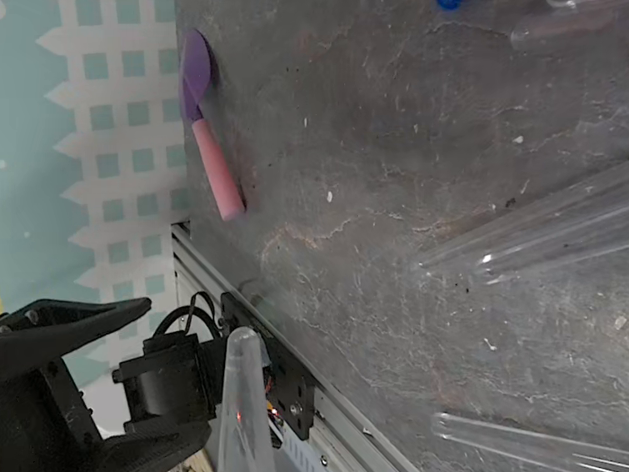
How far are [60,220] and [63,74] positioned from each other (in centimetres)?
17.9

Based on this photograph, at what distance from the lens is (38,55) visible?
67.8 cm

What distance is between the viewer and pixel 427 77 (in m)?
0.33

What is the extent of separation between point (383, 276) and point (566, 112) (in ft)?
0.53

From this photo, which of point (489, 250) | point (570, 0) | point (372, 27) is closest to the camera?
point (570, 0)

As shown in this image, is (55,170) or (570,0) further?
(55,170)

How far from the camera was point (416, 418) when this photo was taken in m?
0.39

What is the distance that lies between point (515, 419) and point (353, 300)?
151 mm

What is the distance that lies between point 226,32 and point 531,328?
0.40 m

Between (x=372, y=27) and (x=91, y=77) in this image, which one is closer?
(x=372, y=27)

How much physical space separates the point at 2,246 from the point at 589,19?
70.5cm

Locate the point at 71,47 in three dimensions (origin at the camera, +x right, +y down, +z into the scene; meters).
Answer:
(-0.311, -0.220, 0.695)

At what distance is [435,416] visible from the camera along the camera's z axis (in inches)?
14.39

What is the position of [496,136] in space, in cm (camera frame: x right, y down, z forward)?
(8.8, -4.4, 30.0)

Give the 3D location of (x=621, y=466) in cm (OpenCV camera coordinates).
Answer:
(13.5, 9.8, 26.3)

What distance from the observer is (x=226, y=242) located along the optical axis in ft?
2.13

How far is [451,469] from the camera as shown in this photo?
363mm

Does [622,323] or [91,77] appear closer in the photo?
[622,323]

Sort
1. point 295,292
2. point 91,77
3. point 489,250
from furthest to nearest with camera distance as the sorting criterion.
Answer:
point 91,77 → point 295,292 → point 489,250

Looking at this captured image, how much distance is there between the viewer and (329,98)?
0.42m

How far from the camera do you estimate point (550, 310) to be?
28.7 centimetres

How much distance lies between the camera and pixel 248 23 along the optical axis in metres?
0.51

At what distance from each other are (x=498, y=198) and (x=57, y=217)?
623mm
